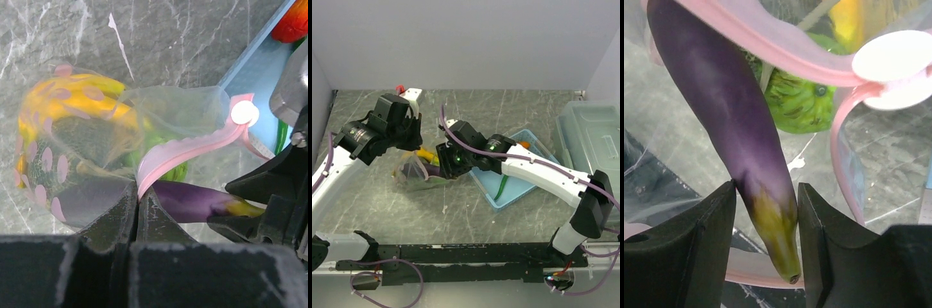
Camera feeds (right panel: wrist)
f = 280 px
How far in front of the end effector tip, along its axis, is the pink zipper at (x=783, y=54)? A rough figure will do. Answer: 1 cm
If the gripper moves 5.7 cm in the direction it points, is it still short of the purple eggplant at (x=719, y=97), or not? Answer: no
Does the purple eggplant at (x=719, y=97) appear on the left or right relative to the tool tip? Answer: left
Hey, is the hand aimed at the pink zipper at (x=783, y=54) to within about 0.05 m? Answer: no
